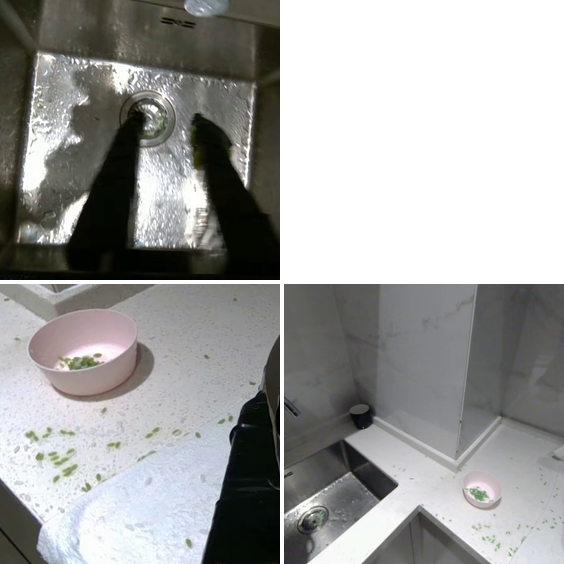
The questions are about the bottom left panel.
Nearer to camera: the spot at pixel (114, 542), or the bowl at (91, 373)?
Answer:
The spot at pixel (114, 542)
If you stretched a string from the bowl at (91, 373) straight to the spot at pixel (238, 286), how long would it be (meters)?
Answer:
0.288m
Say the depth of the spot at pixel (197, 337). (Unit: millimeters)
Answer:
532mm
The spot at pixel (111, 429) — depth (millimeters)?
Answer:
442mm
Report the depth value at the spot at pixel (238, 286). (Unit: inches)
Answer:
23.7in
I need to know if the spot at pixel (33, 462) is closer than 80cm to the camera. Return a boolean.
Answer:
True
